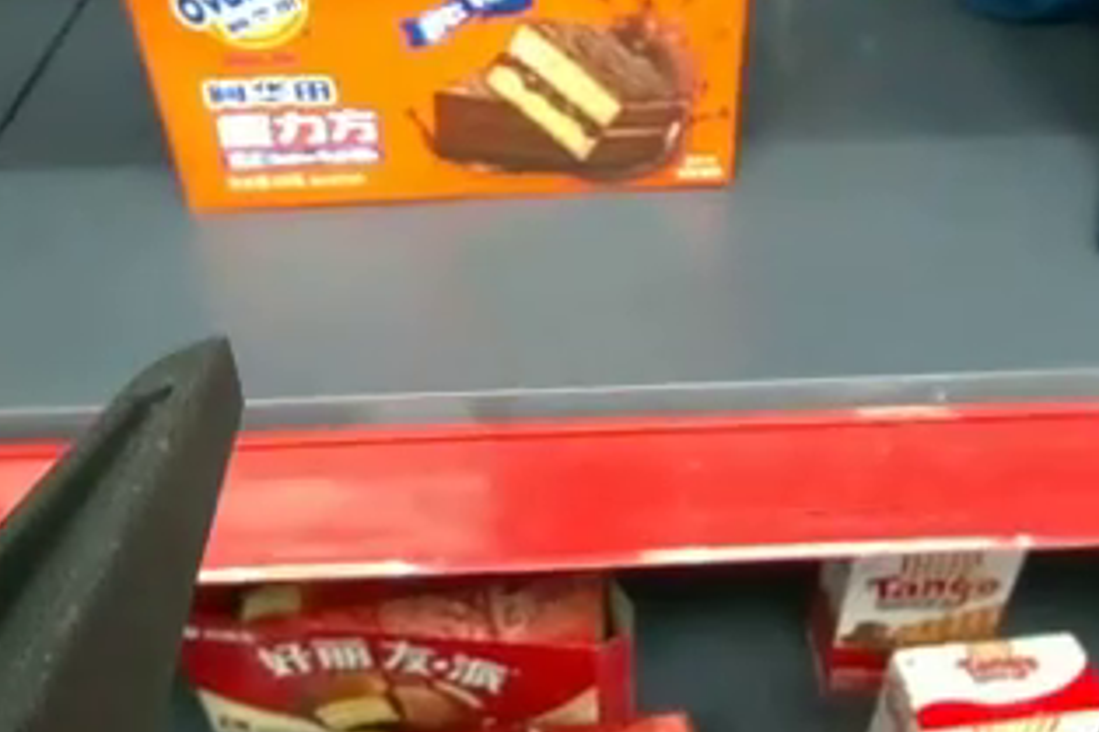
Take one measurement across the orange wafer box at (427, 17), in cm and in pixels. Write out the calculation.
Physical span ≈ 17.8 cm
Opposite edges: (135, 27), (747, 7)
Span in the image = sqrt((747 - 135)^2 + (27 - 7)^2) = 612 px
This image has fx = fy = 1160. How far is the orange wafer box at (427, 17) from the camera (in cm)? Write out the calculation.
Distance = focal length * physical span / span in the image = 1160 * 17.8 / 612 = 33.7 cm
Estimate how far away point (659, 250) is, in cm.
36.1
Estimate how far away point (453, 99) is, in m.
0.35
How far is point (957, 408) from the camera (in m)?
0.31
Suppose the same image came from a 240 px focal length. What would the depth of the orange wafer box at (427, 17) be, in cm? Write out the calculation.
Distance = focal length * physical span / span in the image = 240 * 17.8 / 612 = 7.0 cm
